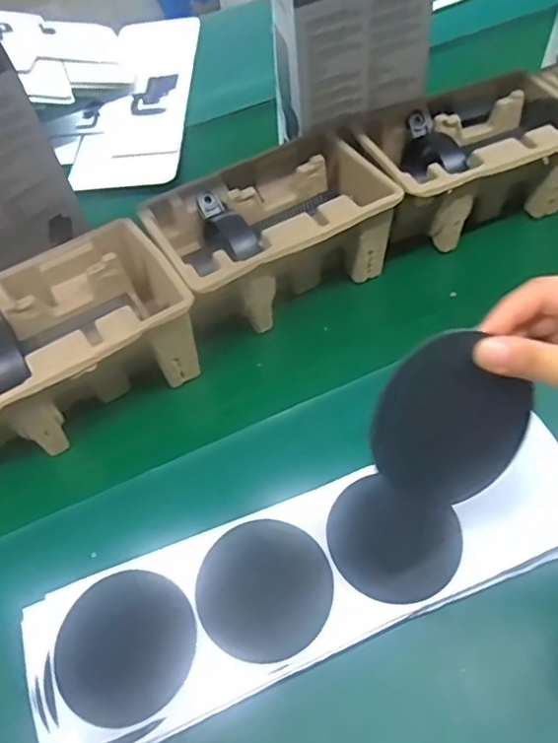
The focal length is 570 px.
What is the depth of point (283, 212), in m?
0.539
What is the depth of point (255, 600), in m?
0.397
